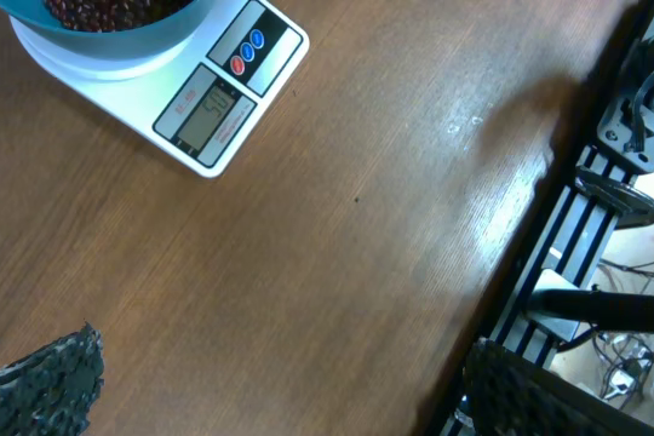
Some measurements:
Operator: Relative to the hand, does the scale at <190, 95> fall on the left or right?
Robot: That's left.
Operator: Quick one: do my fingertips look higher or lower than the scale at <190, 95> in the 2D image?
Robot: The fingertips are lower in the 2D image.
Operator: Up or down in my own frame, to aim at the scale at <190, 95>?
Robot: Nudge it up.
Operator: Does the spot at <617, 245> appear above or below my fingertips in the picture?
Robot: The spot at <617, 245> appears above the fingertips in the picture.
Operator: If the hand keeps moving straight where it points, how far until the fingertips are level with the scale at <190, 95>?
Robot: Around 9.9 in forward.
